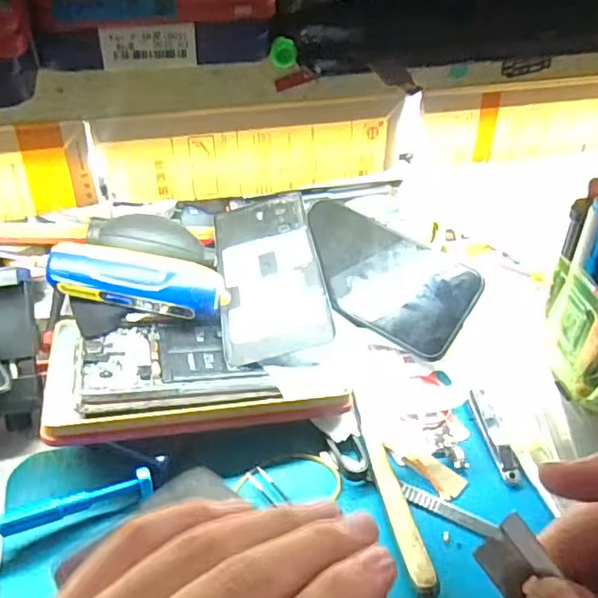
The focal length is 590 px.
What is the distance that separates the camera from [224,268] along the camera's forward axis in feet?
1.428

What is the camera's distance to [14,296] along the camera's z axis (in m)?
0.359

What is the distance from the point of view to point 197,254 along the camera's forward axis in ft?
1.430

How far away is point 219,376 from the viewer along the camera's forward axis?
363mm

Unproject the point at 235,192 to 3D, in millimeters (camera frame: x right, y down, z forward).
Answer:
(-34, -57, 315)

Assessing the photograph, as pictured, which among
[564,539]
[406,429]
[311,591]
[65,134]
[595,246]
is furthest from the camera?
[406,429]

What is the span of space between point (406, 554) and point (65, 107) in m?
0.278

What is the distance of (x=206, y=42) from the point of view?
260 millimetres

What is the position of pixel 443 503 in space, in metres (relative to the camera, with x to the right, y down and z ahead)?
(0.083, 0.117, 0.338)

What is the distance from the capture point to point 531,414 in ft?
1.254

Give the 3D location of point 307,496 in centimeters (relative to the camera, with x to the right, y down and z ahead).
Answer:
(0.5, 11.4, 34.0)

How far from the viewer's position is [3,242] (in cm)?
43.3

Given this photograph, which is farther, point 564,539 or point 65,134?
point 65,134

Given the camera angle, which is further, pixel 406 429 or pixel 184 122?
pixel 406 429

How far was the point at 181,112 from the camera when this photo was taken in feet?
0.952

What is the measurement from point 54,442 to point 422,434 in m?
0.217

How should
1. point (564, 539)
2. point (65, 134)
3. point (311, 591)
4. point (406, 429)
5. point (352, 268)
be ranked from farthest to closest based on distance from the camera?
point (352, 268) → point (406, 429) → point (65, 134) → point (564, 539) → point (311, 591)

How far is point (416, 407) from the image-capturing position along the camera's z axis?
38.6cm

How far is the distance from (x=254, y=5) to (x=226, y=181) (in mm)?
87

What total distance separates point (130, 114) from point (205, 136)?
0.122ft

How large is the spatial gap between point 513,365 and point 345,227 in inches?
6.18

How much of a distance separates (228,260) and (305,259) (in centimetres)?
5.9

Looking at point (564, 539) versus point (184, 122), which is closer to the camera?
point (564, 539)
